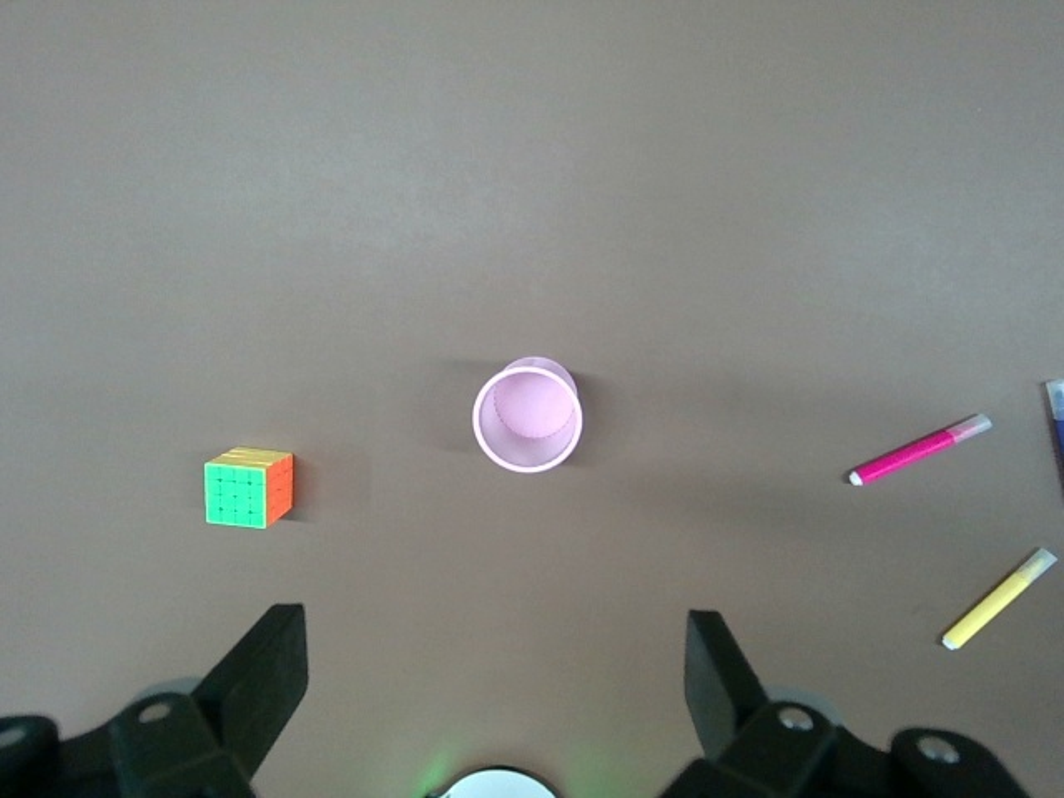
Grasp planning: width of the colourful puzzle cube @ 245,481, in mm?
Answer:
77 millimeters
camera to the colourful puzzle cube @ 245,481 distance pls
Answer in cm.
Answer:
59.4 centimeters
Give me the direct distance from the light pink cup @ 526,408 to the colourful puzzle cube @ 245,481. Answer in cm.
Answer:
27.0 centimeters
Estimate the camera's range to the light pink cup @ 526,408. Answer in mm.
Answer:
619 millimeters
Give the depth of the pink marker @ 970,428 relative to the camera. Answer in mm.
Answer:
599 millimeters
